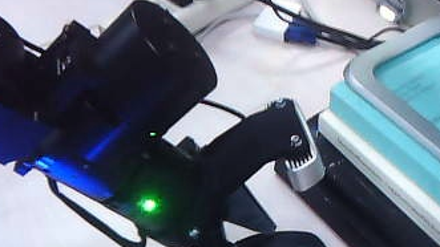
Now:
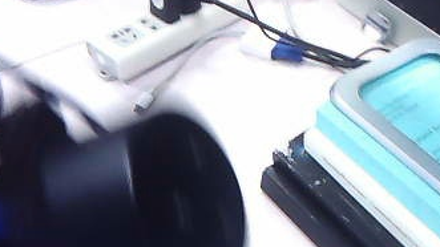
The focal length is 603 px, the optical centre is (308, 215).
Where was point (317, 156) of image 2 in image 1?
[331, 137]
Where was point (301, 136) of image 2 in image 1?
[314, 117]
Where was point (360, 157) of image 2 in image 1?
[376, 138]
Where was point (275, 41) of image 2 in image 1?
[288, 23]
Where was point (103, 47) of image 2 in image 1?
hidden
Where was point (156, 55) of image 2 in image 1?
hidden
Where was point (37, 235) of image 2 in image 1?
moved
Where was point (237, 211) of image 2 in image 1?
moved
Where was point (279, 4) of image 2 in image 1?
out of view
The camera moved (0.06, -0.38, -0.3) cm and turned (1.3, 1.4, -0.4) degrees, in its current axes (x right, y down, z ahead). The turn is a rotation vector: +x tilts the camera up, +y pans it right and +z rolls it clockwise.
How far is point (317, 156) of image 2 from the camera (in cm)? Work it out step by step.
Match in image 1: (331, 137)
Lens distortion: small
Without the rotation = (331, 137) rotated by (-1.3, -1.4, 0.4) degrees = (317, 151)
Parallax in y = 151 - 156 = -5 px, too small to triangulate
Depth by eye ≈ 54.5 cm
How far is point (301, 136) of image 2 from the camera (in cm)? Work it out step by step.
Match in image 1: (314, 117)
Lens distortion: small
Without the rotation = (314, 117) rotated by (-1.3, -1.4, 0.4) degrees = (300, 131)
Parallax in y = 131 - 136 = -5 px, too small to triangulate
Depth by eye ≈ 56.5 cm
